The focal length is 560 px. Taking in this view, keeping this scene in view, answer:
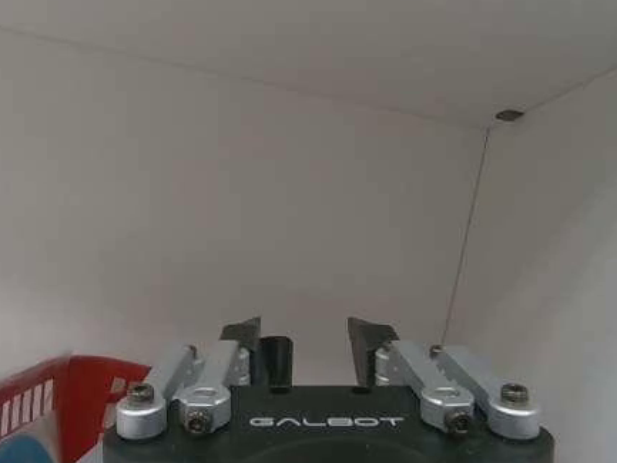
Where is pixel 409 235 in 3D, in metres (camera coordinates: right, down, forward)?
(0.068, 0.003, 0.385)

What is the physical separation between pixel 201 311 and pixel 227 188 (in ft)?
0.284

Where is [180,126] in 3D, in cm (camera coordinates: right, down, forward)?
(-8.9, -7.3, 38.0)

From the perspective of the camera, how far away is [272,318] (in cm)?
38.6

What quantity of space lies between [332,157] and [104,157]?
15.9 centimetres

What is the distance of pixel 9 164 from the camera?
379mm

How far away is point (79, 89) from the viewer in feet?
1.240

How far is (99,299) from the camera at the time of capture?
0.382 metres

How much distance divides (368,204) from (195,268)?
0.126 meters

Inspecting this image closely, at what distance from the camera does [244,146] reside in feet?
1.253

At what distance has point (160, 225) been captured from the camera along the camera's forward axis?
0.382m

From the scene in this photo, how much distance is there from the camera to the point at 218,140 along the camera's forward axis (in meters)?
0.381

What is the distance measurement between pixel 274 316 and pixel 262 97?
0.151m

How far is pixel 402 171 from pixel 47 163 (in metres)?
0.247

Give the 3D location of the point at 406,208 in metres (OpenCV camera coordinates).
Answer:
(0.066, -0.016, 0.385)

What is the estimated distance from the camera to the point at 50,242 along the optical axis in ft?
1.250

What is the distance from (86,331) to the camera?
1.250ft

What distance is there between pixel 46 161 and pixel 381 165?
23.3 centimetres
